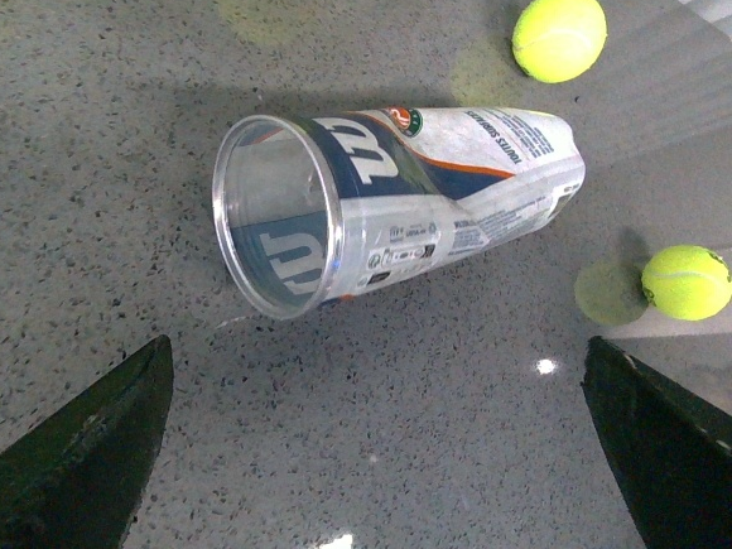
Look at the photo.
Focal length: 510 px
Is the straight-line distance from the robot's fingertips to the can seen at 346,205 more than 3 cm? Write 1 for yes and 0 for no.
1
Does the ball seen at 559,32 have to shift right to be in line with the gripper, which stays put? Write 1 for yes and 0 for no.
0
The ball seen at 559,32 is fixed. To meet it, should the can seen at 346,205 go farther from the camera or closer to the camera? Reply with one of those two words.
farther
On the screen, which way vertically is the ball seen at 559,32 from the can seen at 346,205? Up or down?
up
